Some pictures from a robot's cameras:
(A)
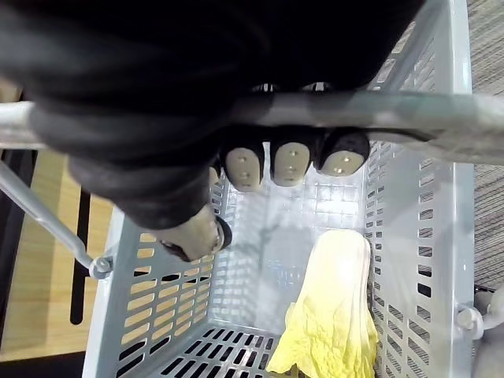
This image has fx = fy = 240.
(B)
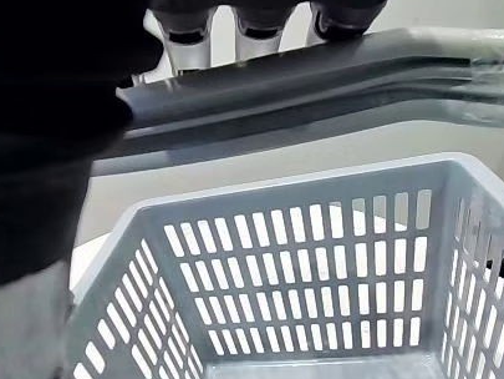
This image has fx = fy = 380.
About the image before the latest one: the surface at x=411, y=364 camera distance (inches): 6.8
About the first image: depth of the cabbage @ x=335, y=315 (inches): 9.8
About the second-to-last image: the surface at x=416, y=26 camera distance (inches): 6.4
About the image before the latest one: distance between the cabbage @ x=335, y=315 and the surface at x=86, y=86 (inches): 11.0
